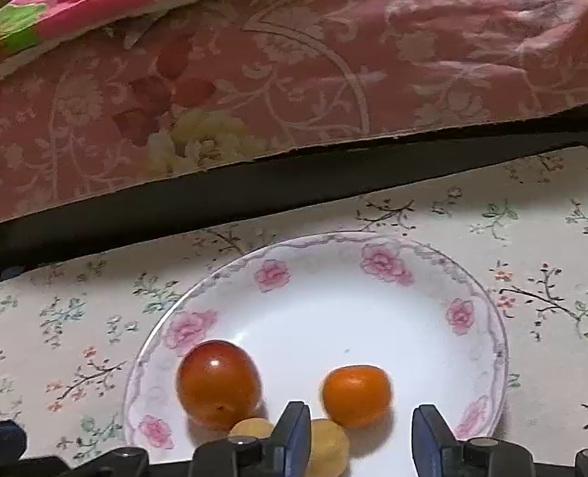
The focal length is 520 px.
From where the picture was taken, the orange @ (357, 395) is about 8.4 in away.
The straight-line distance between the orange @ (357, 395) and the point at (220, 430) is 2.8 in.
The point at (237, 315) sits 11.7 in from the camera.
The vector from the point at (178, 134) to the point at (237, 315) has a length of 5.5 in.
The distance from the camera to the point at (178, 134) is 14.1 in.
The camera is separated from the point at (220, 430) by 9.3 in.
